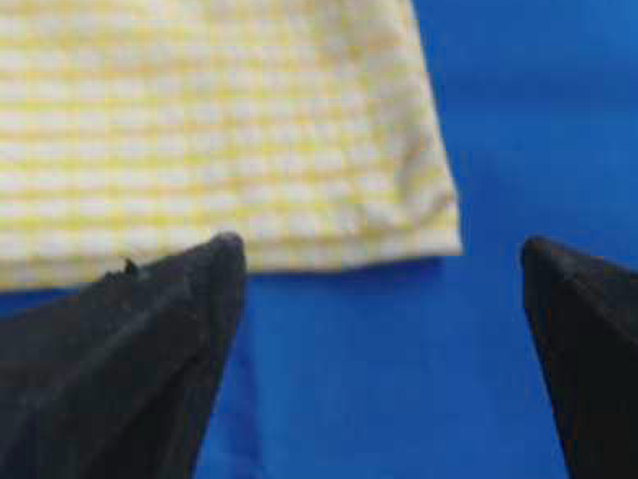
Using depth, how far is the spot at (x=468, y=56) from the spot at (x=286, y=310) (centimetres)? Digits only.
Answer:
12.9
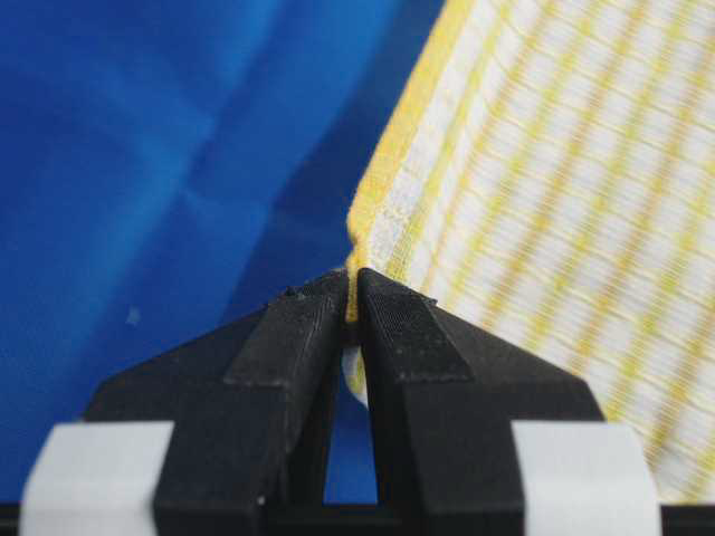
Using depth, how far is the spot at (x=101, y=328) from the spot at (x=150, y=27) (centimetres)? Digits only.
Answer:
9.6
